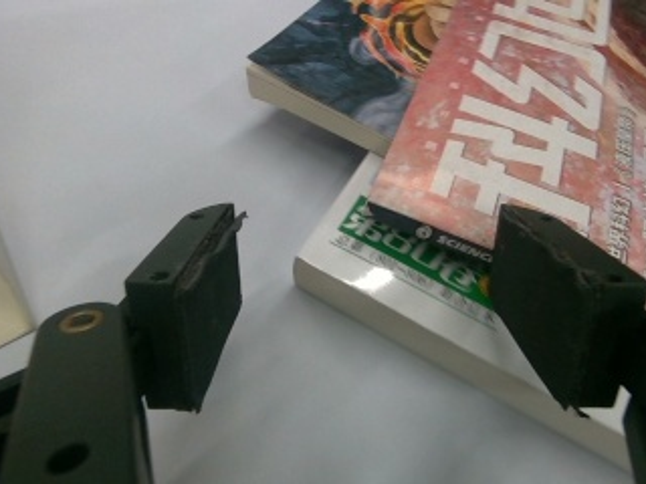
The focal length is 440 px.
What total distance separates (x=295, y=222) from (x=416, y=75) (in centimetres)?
6.3

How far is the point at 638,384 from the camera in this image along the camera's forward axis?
66 mm

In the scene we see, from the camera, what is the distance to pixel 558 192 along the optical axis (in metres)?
0.112

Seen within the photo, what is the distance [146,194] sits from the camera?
0.139 m

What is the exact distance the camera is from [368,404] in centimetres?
11.2

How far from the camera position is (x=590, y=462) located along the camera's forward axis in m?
0.109

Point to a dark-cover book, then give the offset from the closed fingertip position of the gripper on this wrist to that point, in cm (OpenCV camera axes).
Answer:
(346, 53), offset (-0.6, -6.4, 3.3)

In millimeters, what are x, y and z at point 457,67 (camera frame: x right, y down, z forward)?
(44, -58, 142)

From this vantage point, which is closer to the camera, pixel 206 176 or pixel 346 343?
pixel 346 343

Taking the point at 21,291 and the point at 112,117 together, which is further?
the point at 112,117

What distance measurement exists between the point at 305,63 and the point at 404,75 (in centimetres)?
3.2

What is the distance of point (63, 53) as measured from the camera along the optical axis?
16.7 centimetres

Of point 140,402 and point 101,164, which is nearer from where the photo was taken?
point 140,402

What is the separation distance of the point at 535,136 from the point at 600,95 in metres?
0.040

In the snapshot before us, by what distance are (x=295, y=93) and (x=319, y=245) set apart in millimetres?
51

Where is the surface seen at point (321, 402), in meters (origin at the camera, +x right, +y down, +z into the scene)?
(0.000, 0.041, 0.112)

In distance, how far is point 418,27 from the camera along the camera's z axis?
15.6cm

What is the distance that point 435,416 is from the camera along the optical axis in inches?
4.42
